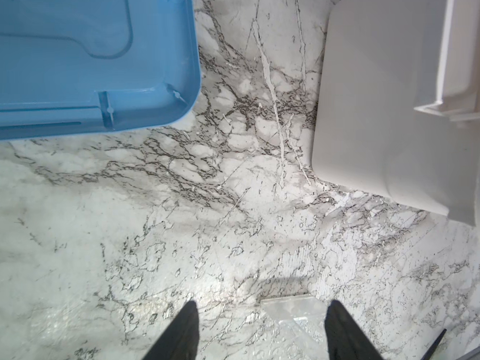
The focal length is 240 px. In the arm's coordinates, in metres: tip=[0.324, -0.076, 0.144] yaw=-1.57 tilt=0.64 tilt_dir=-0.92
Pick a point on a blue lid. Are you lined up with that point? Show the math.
Blue lid: at (50, 45)
Going straight down, the gripper lands at: (178, 226)
Offset right in the picture ~ -0.077 m
Offset up in the picture ~ 0.126 m
Picture right, in the arm's axes = (cos(yaw), sin(yaw)) = (cos(-1.57), sin(-1.57)) = (0.001, -1.000)
Picture up, in the arm's axes = (-sin(yaw), cos(yaw)) = (1.000, 0.001)
Move = offset right * picture right + offset up * picture up = -0.077 * (0.001, -1.000) + 0.126 * (1.000, 0.001) = (0.126, 0.077) m
Goal = tip + move = (0.324, -0.076) + (0.126, 0.077) = (0.450, 0.001) m
Distance to move = sqrt(0.126**2 + 0.077**2) = 0.148 m
Lined up (within 0.02 m)? 0.148 >= 0.02, so no
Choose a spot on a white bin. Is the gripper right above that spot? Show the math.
White bin: at (427, 48)
Going straight down, the gripper lands at: (178, 226)
Offset right in the picture ~ 0.104 m
Offset up in the picture ~ 0.113 m
Picture right, in the arm's axes = (cos(yaw), sin(yaw)) = (cos(-1.57), sin(-1.57)) = (0.001, -1.000)
Picture up, in the arm's axes = (-sin(yaw), cos(yaw)) = (1.000, 0.001)
Move = offset right * picture right + offset up * picture up = 0.104 * (0.001, -1.000) + 0.113 * (1.000, 0.001) = (0.113, -0.104) m
Goal = tip + move = (0.324, -0.076) + (0.113, -0.104) = (0.437, -0.180) m
Distance to move = sqrt(0.113**2 + (-0.104)**2) = 0.154 m
Lined up (within 0.02 m)? 0.154 >= 0.02, so no
